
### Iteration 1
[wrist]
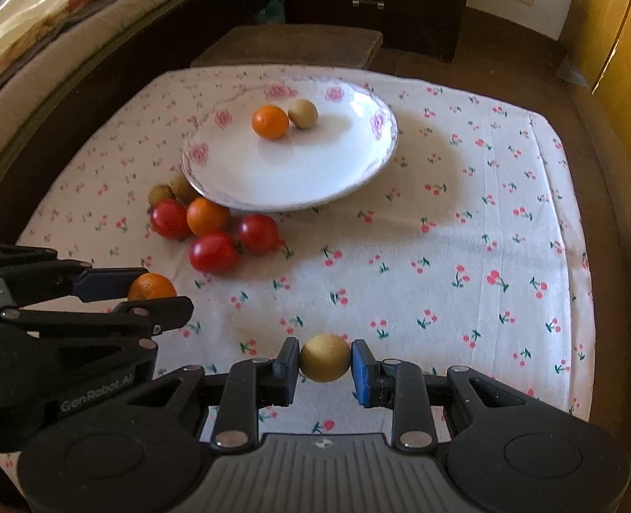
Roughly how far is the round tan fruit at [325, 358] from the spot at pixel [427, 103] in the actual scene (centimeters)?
About 30.0cm apart.
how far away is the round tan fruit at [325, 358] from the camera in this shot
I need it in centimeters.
Its depth is about 13.0cm.

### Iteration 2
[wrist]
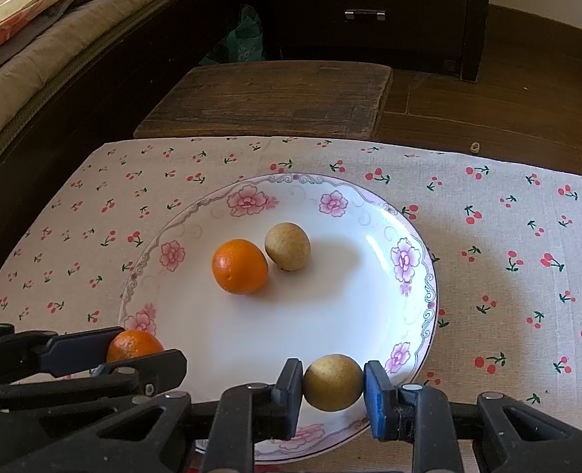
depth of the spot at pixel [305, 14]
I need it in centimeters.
Approximately 78.0cm.
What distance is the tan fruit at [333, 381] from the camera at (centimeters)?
Depth: 12.5cm.
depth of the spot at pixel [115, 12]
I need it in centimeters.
43.1cm or so.

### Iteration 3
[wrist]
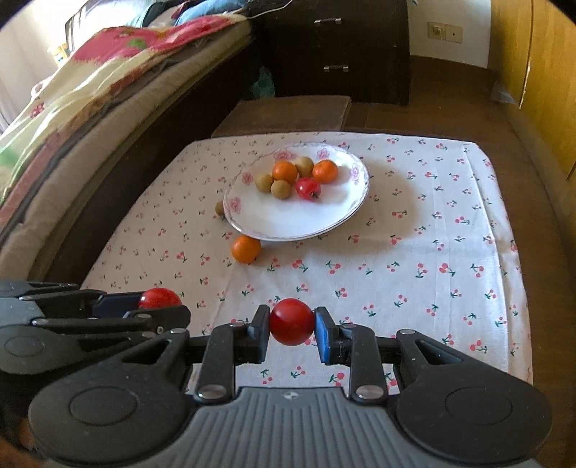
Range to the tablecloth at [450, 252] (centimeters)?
Around 25.4cm.

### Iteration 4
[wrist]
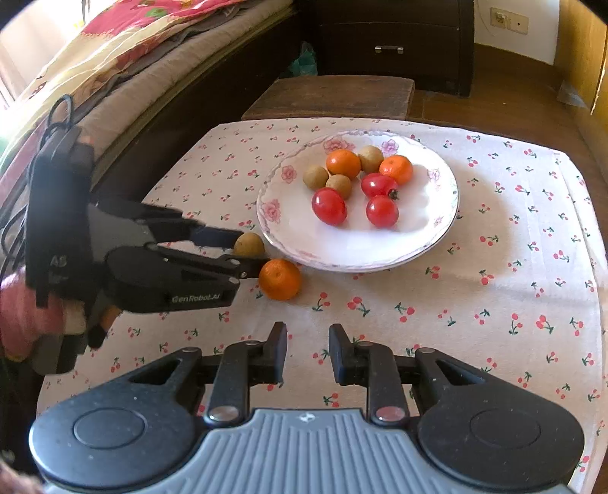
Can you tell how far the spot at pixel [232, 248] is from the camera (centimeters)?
25.7cm.
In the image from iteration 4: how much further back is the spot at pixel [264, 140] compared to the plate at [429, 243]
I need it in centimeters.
Something like 18.3cm.
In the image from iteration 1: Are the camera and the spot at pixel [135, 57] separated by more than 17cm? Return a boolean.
true
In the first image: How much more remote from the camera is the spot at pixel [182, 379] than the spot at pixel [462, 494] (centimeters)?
The spot at pixel [182, 379] is farther by 4.2cm.
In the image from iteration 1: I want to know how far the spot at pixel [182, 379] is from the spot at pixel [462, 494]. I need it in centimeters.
Close to 7.6cm.
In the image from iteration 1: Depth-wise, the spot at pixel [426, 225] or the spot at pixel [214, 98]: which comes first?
the spot at pixel [426, 225]
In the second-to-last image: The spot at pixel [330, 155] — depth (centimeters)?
Estimated at 36.0cm.
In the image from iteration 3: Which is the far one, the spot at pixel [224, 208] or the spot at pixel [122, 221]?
I'd go with the spot at pixel [122, 221].
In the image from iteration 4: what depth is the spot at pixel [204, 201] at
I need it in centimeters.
About 32.7cm from the camera.
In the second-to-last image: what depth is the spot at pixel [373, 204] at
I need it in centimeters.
Its depth is about 32.0cm.
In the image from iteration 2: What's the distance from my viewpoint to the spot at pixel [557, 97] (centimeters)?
Depth: 73.6cm.
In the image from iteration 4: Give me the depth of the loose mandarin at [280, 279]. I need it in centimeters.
Somewhere near 21.6cm.
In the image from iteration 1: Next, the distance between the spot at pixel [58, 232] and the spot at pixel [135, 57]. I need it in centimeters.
I'd say 33.9cm.
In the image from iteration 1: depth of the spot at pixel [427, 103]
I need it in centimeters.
I'd say 30.3cm.
